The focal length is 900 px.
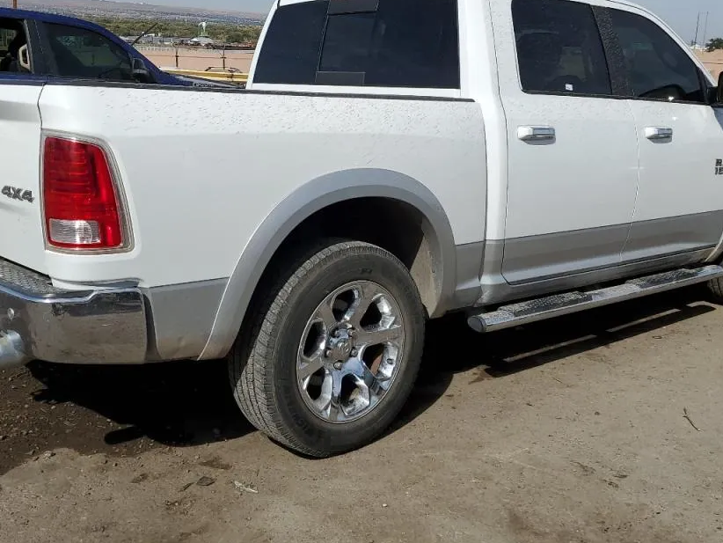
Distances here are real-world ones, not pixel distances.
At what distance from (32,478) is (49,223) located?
3.67 ft

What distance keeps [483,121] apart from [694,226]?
1999 millimetres

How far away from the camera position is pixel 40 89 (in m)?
2.87

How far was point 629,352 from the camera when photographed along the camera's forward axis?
16.9 ft

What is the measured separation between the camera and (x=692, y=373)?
4832 mm

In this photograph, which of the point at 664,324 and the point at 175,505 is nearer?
the point at 175,505

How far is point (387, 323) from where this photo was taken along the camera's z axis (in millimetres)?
3784

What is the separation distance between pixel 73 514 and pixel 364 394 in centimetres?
123

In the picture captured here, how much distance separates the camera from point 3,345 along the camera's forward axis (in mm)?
3088

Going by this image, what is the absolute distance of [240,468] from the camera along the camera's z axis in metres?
3.60

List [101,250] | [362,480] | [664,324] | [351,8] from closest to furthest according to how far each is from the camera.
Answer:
[101,250]
[362,480]
[351,8]
[664,324]

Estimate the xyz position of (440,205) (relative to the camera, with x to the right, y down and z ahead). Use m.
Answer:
(0.34, -0.28, 3.83)

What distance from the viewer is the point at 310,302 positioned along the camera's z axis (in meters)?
3.44

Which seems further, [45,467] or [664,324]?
[664,324]

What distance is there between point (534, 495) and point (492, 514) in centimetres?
24

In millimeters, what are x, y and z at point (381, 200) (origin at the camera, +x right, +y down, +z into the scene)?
(82, -297, 3741)

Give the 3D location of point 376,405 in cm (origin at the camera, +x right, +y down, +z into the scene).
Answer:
(6, 56, 380)

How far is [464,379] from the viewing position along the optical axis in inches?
184

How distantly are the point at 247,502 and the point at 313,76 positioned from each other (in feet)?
7.97

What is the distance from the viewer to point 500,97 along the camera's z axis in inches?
159

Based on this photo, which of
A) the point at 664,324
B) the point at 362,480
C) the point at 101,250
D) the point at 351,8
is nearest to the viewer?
the point at 101,250

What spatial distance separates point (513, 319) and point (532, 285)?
13.2 inches

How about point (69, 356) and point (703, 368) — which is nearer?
point (69, 356)
